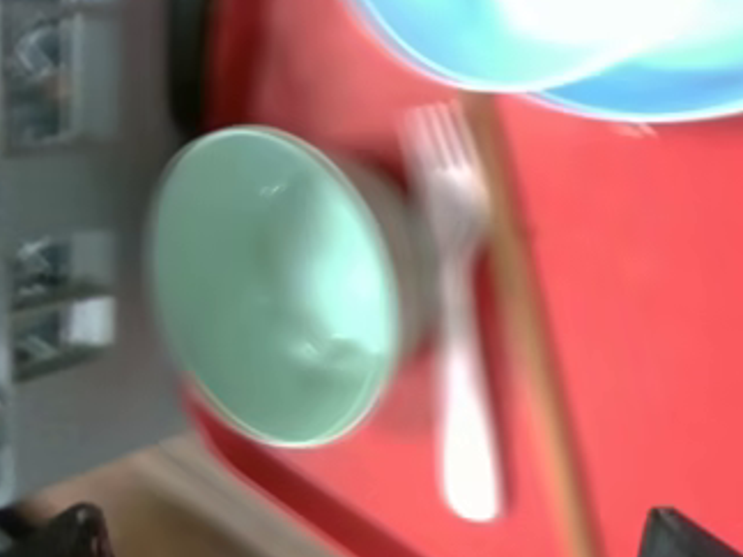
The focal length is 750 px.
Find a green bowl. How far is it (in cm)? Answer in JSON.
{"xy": [284, 249], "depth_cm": 32.3}
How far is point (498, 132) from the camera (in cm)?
25.7
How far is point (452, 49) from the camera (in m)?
0.221
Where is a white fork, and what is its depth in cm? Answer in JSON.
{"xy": [449, 185], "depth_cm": 26.7}
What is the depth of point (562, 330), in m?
0.259
